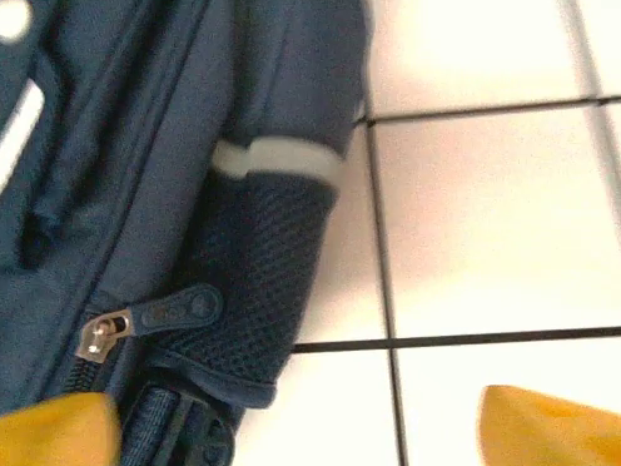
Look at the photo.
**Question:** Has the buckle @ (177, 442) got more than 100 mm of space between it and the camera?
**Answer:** Yes.

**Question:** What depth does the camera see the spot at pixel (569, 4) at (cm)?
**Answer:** 24.1 cm.

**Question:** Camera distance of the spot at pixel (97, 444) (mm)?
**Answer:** 83 mm.

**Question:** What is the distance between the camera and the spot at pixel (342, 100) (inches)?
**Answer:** 6.6 in.

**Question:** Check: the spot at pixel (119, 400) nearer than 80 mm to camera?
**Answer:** No.

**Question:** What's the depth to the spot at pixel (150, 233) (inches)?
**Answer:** 5.3 in.

